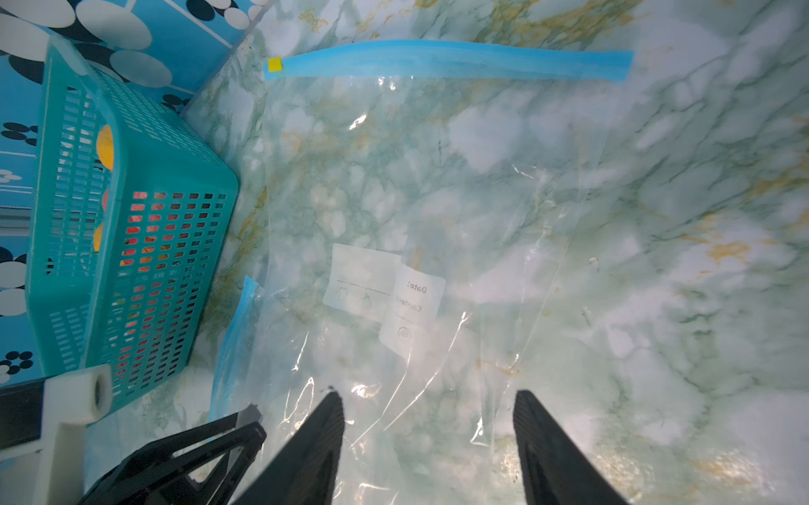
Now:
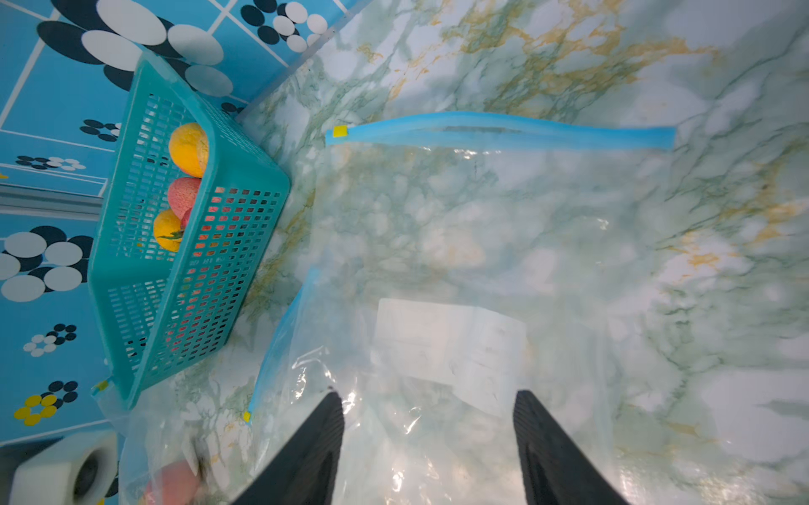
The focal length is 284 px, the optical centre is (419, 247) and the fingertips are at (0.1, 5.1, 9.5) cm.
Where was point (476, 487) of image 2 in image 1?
out of view
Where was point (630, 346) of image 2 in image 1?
[636, 364]
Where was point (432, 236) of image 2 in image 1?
[394, 235]
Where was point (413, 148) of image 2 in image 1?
[368, 132]
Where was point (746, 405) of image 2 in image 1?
[792, 438]
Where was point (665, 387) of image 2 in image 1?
[682, 415]
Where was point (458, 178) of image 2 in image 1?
[420, 164]
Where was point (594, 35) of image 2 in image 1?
out of view
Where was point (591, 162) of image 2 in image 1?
[578, 131]
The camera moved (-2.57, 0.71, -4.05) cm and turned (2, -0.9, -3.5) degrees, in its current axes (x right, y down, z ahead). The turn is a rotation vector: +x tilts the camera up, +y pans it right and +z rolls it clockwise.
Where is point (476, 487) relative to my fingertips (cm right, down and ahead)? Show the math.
In image 1: out of view, so can't triangulate
Estimated depth ≈ 21.8 cm
Right of the camera ≈ 4.3 cm
Down from the camera ≈ 17.4 cm
Offset = (right, down, depth) - fingertips = (4.3, 17.4, 21.8) - (0.1, 5.1, 9.5) = (4.2, 12.3, 12.3) cm
Between the fingers? no
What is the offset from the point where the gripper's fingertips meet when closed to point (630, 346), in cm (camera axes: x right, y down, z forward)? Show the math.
In image 1: (636, 364)
Lens distortion: small
With the camera's turn undone = (636, 364) rotated by (-2, 0.9, 3.5) degrees = (639, 391)
Shift in y = 391 - 346 = 45 px
Pixels from centre = 391 - 247 = 144 px
Depth = (focal length * move down - pixels from centre * move ahead) / shift = (284 * 0.71 - 144 * (-4.05)) / 45 = (201.64 - (-583.2)) / 45 = 784.84 / 45 = 17.4 cm
Right of the camera ≈ 12.9 cm
Down from the camera ≈ 5.8 cm
Offset = (right, down, depth) - fingertips = (12.9, 5.8, 17.4) - (0.1, 5.1, 9.5) = (12.8, 0.7, 7.9) cm
Between the fingers? no
